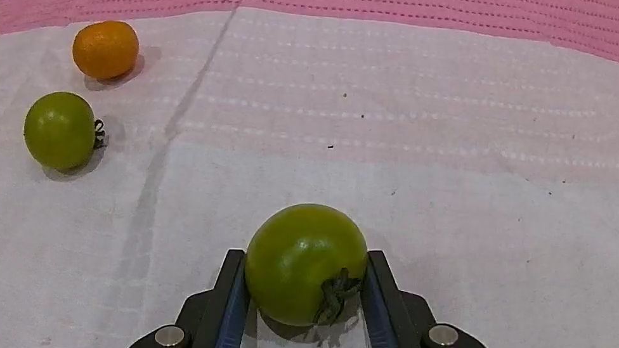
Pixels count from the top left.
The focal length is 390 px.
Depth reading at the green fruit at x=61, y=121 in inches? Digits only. 5.7
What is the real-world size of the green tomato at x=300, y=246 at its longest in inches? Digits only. 1.4
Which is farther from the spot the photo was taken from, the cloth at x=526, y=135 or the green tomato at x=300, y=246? cloth
